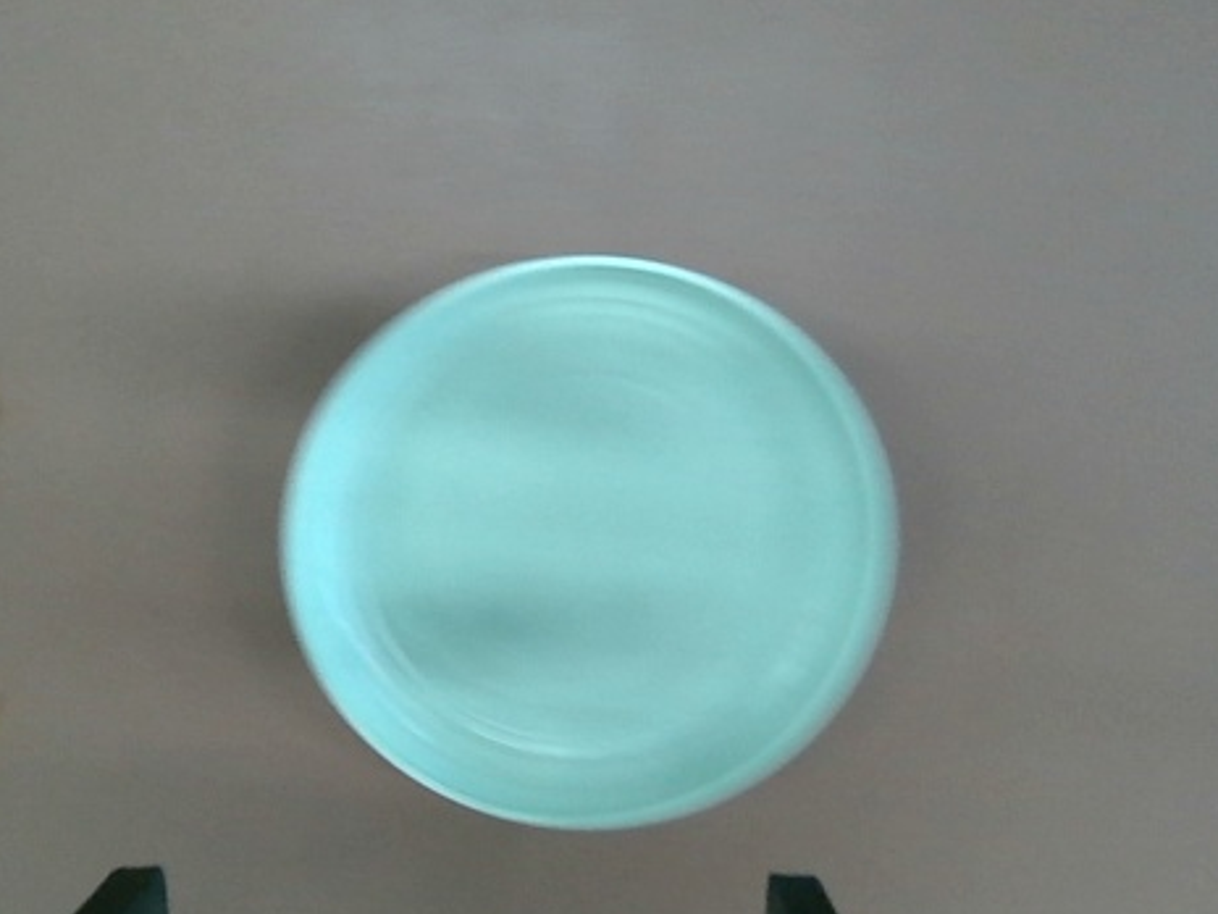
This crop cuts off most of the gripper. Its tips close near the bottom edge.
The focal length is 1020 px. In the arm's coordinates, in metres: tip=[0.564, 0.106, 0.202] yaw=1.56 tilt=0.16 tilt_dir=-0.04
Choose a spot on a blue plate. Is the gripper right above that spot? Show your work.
Blue plate: pixel (586, 518)
Spot straight below the gripper: (510, 546)
Offset right in the image ≈ 0.027 m
Offset up in the image ≈ 0.009 m
Image right, in the arm's axes = (cos(yaw), sin(yaw)) = (cos(1.56), sin(1.56)) = (0.011, 1.000)
Image up, in the arm's axes = (-sin(yaw), cos(yaw)) = (-1.000, 0.011)
Move = offset right · image right + offset up · image up = 0.027 · (0.011, 1.000) + 0.009 · (-1.000, 0.011) = (-0.009, 0.027) m
Goal = tip + move = (0.564, 0.106) + (-0.009, 0.027) = (0.555, 0.133) m
Distance to move = √((-0.009)² + 0.027²) = 0.028 m
Lined up (within 0.02 m)? 0.028 ≥ 0.02, so no
